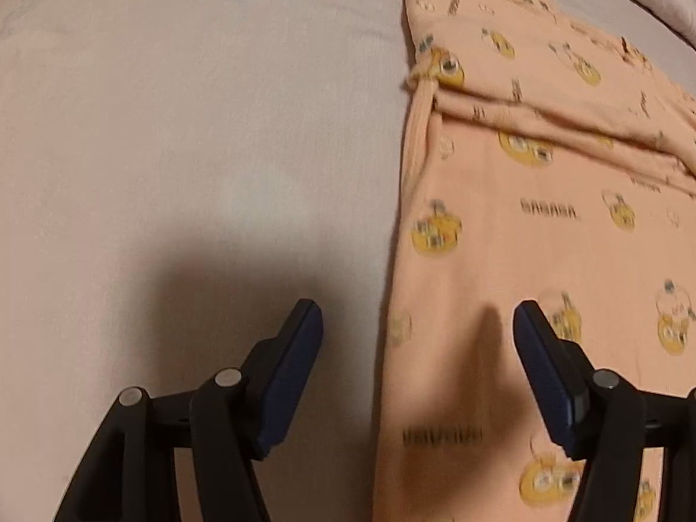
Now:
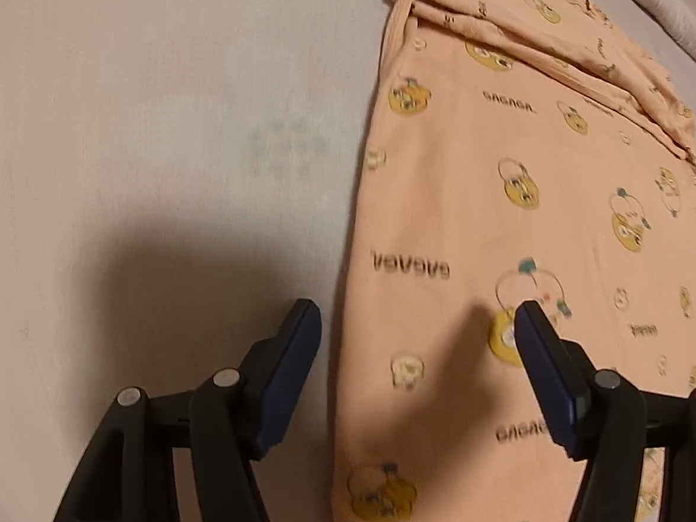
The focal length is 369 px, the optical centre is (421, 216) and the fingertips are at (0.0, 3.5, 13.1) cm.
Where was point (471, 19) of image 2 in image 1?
[503, 108]
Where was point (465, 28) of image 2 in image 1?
[497, 119]
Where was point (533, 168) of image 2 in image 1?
[576, 293]
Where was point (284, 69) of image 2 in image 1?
[289, 206]
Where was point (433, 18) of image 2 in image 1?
[460, 113]
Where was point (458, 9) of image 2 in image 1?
[488, 94]
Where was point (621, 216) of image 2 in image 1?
[666, 315]
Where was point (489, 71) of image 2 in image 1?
[527, 169]
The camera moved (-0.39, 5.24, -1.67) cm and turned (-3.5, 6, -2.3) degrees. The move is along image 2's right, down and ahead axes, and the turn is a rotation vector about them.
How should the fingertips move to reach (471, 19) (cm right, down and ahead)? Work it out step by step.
Same point in image 1: (503, 108)
Lens distortion: too large to triangulate
Depth ≈ 19.8 cm
Right of the camera ≈ 3.0 cm
Down from the camera ≈ -11.8 cm
Offset = (right, down, depth) - fingertips = (3.0, -11.8, 19.8) - (0.0, 3.5, 13.1) = (3.0, -15.3, 6.7) cm
Between the fingers? no
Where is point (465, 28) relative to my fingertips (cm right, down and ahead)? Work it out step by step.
Same point in image 1: (497, 119)
Lens distortion: too large to triangulate
Depth ≈ 19.9 cm
Right of the camera ≈ 2.6 cm
Down from the camera ≈ -11.2 cm
Offset = (right, down, depth) - fingertips = (2.6, -11.2, 19.9) - (0.0, 3.5, 13.1) = (2.6, -14.7, 6.8) cm
Between the fingers? no
